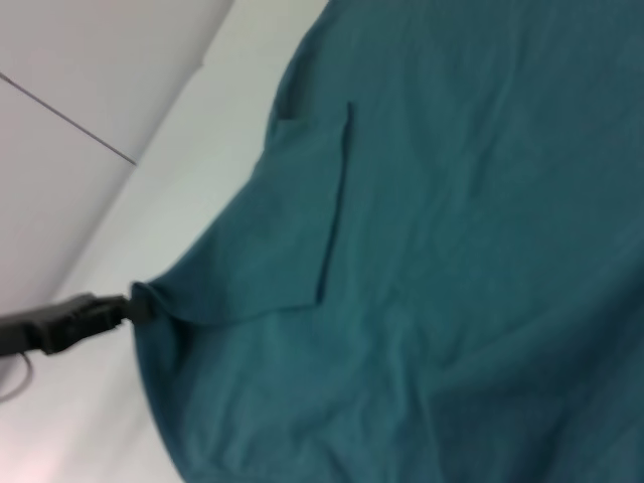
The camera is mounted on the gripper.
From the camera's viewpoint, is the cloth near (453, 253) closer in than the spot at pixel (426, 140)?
Yes

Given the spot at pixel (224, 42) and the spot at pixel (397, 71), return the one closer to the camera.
Out of the spot at pixel (224, 42) and the spot at pixel (397, 71), closest to the camera is the spot at pixel (397, 71).

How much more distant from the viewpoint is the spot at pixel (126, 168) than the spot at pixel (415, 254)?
The spot at pixel (126, 168) is farther from the camera than the spot at pixel (415, 254) by 47.8 cm.

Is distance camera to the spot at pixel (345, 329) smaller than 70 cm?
Yes

